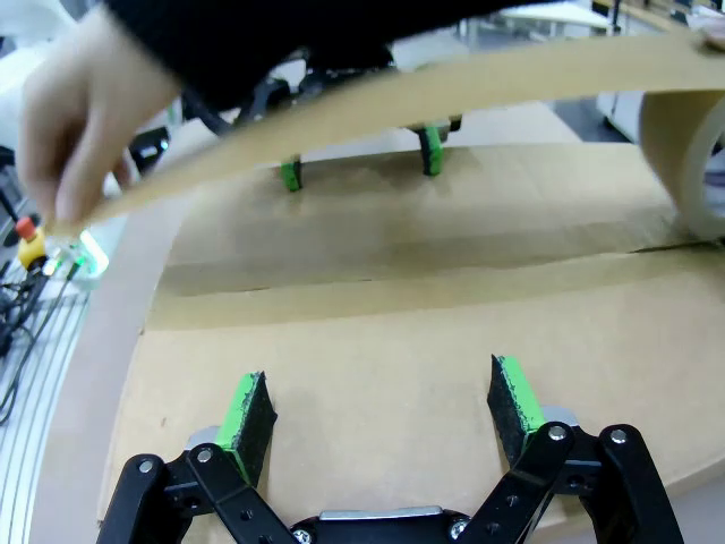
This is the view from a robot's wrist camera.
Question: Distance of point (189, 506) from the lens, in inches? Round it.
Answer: I'd say 4 in.

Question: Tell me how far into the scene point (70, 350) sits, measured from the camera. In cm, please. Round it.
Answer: Around 50 cm.

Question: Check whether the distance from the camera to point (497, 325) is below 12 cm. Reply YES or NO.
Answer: NO

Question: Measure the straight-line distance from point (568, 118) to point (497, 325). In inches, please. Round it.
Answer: It's about 107 in.

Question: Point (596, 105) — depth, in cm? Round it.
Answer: 243 cm, roughly.

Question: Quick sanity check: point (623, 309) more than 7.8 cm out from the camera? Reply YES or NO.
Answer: YES

